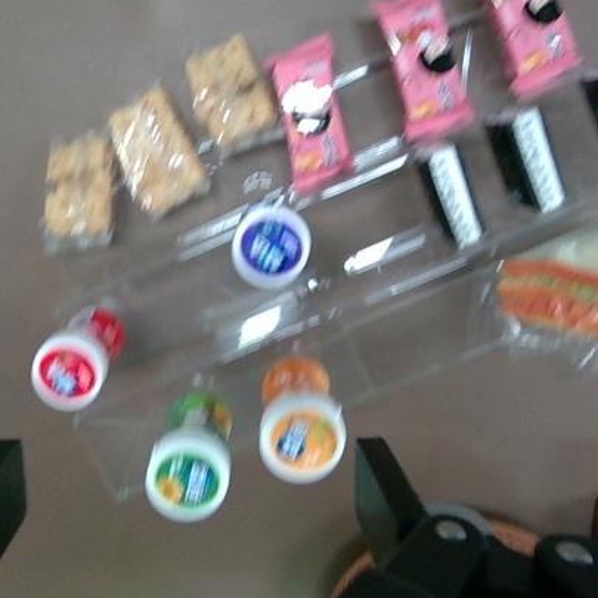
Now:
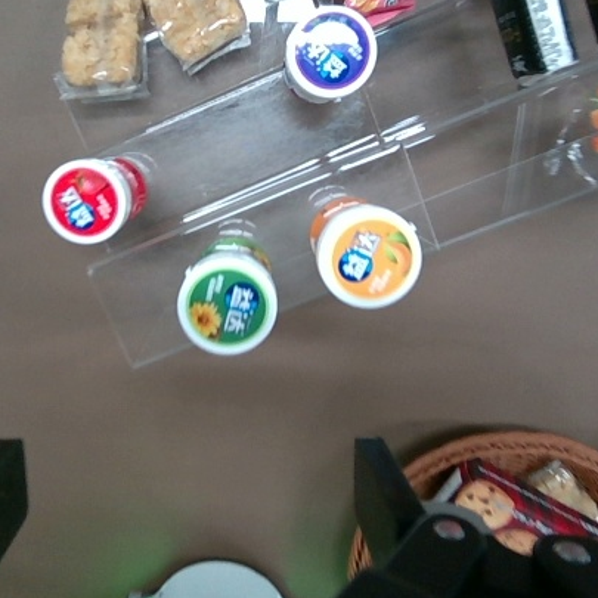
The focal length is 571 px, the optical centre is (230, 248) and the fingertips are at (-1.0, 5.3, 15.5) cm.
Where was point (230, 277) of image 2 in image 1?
[189, 456]
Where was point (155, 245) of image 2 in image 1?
[130, 400]
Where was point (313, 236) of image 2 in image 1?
[263, 396]
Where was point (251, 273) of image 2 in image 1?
[206, 452]
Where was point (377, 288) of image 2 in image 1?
[309, 463]
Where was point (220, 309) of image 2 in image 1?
[182, 481]
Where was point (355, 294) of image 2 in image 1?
[291, 468]
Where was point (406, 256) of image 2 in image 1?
[333, 437]
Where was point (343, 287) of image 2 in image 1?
[281, 462]
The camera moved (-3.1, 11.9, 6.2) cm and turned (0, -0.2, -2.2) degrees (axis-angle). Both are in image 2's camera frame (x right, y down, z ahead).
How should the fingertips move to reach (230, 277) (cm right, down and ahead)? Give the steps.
Same point in image 1: (189, 456)
Lens distortion: small
With the camera's turn undone = (189, 456) rotated by (0, 0.2, 2.2) degrees = (183, 454)
Parallax in y = 454 − 277 = 177 px
Pixels from centre = 454 − 248 = 206 px
Depth = (focal length × move down − pixels from centre × move ahead) / parallax = (571 × 11.9 − 206 × 6.2) / 177 = (6794.9 − 1277.2) / 177 = 5517.7 / 177 = 31.2 cm
Right of the camera = (x − centre x) × depth / focal length = (230 − 230) × 31.2 / 571 = 0.0 cm
Down from the camera = (y − centre y) × depth / focal length = (277 − 248) × 31.2 / 571 = 1.6 cm
Offset = (right, down, depth) − fingertips = (0.0, 1.6, 31.2) − (-1.0, 5.3, 15.5) = (1.0, -3.7, 15.7) cm
If I closed now, would that point be between the fingertips? no
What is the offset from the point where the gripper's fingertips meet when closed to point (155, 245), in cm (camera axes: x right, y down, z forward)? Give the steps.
Same point in image 1: (130, 400)
Lens distortion: small
With the camera's turn undone = (130, 400) rotated by (0, 0.2, 2.2) degrees = (126, 396)
Parallax in y = 396 − 245 = 151 px
Pixels from centre = 396 − 248 = 148 px
Depth = (focal length × move down − pixels from centre × move ahead) / parallax = (571 × 11.9 − 148 × 6.2) / 151 = (6794.9 − 917.6) / 151 = 5877.3 / 151 = 38.9 cm
Right of the camera = (x − centre x) × depth / focal length = (155 − 230) × 38.9 / 571 = -5.1 cm
Down from the camera = (y − centre y) × depth / focal length = (245 − 248) × 38.9 / 571 = -0.2 cm
Offset = (right, down, depth) − fingertips = (-5.1, -0.2, 38.9) − (-1.0, 5.3, 15.5) = (-4.1, -5.5, 23.4) cm
If I closed now, would that point be between the fingertips? no
